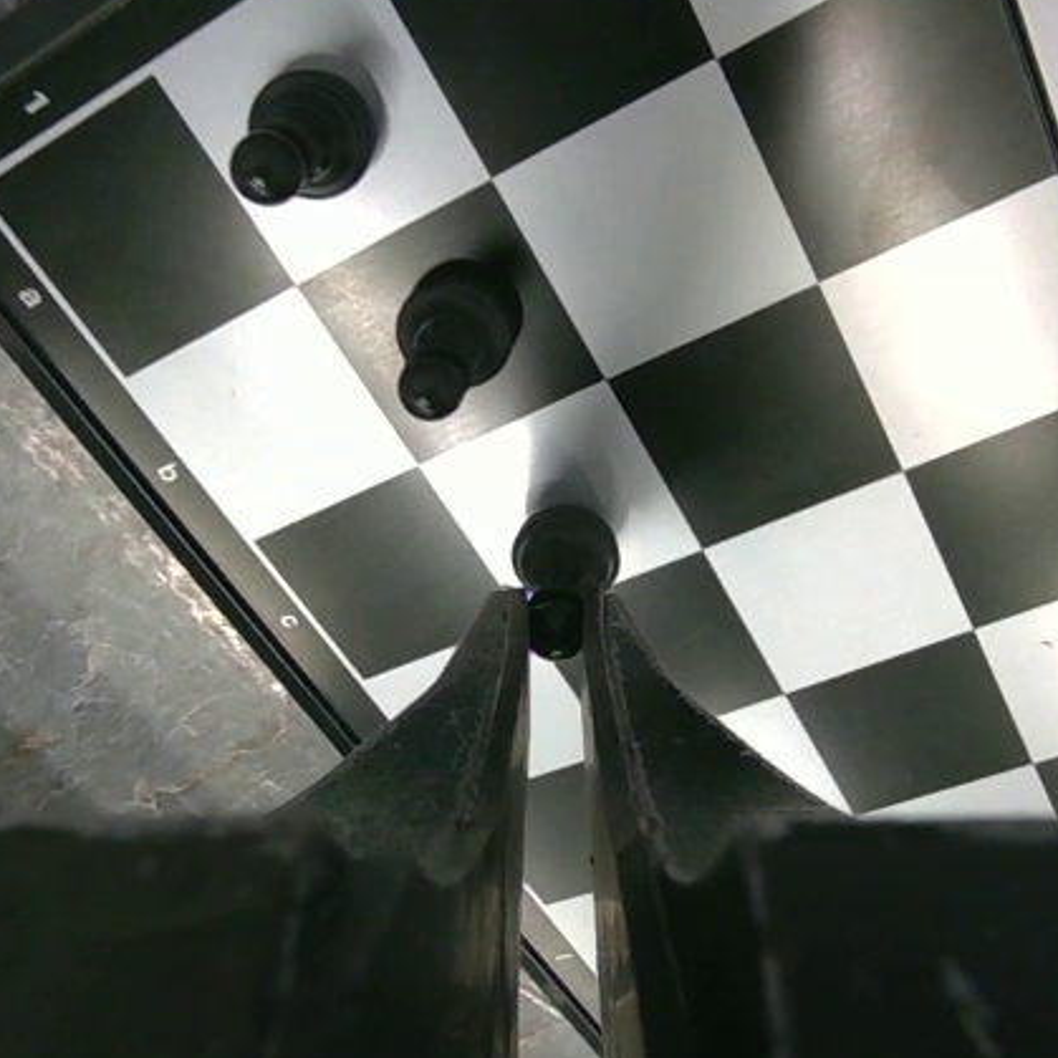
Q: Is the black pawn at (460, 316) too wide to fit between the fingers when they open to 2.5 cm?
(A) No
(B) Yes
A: (A)
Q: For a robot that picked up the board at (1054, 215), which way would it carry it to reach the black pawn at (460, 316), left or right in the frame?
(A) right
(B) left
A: (B)
